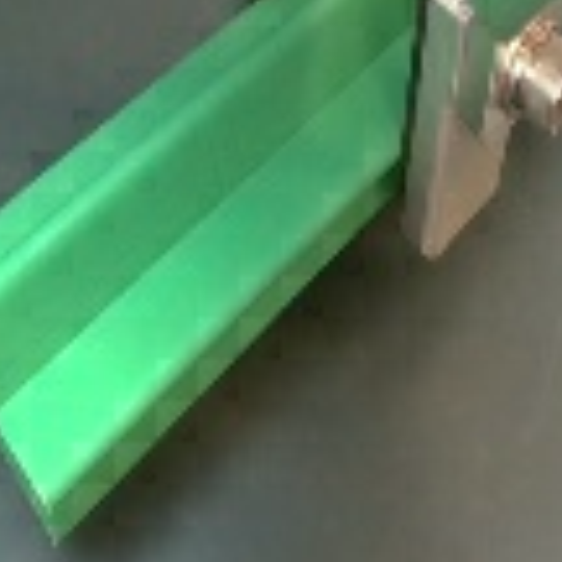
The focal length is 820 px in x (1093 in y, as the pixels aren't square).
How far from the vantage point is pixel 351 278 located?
0.515 feet

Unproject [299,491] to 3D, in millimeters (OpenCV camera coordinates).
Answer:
(3, 27, 138)

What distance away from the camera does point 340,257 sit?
159mm

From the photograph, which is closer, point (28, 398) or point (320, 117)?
point (28, 398)

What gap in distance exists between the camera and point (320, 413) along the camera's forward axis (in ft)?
0.473

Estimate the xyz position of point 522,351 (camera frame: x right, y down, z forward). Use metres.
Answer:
(0.045, 0.010, 0.150)

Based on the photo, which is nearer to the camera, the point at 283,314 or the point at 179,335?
the point at 179,335

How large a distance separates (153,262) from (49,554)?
39 millimetres

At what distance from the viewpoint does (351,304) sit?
0.155 metres

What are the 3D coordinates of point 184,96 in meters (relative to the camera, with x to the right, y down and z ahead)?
(-0.015, -0.022, 0.130)

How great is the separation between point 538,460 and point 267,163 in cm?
6.1

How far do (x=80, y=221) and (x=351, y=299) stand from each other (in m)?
0.056

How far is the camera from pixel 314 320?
0.153 metres

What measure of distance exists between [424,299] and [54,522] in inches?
2.92

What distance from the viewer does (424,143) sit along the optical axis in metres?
0.135

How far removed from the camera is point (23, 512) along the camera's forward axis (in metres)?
0.136

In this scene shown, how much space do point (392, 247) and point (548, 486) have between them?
45 mm

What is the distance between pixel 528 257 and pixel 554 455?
0.033 meters

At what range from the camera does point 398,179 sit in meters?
0.148

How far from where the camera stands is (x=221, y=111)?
0.132 metres

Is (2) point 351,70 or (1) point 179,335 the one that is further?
(2) point 351,70
